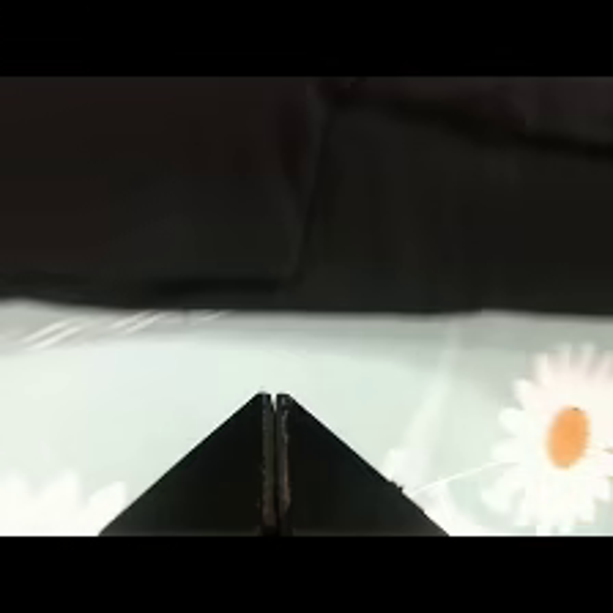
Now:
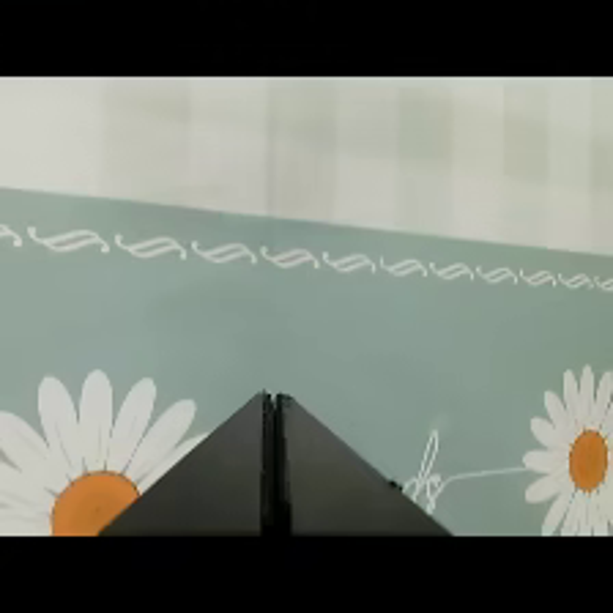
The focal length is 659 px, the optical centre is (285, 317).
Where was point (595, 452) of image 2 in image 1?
[572, 427]
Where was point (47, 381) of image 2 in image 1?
out of view
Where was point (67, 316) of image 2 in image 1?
out of view
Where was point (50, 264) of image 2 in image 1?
out of view
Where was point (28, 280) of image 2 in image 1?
out of view
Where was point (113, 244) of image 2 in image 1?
out of view
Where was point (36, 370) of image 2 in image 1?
out of view
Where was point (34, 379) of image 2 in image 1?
out of view
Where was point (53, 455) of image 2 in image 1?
out of view
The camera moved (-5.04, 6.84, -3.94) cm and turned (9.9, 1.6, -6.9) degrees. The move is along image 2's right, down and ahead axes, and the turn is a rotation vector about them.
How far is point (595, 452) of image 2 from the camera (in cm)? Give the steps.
In image 1: (572, 427)
Lens distortion: small
Without the rotation = (572, 427) rotated by (-9.9, -1.6, 6.9) degrees = (541, 581)
Shift in y = 581 - 452 = 129 px
Pixels from centre = 581 - 317 = 264 px
Depth = (focal length * move down - pixels from centre * move ahead) / shift = (659 * 6.84 - 264 * (-3.94)) / 129 = (4507.56 - (-1040.16)) / 129 = 5547.72 / 129 = 43.0 cm
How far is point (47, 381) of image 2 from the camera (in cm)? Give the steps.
In image 1: out of view, so can't triangulate
Depth ≈ 26.5 cm
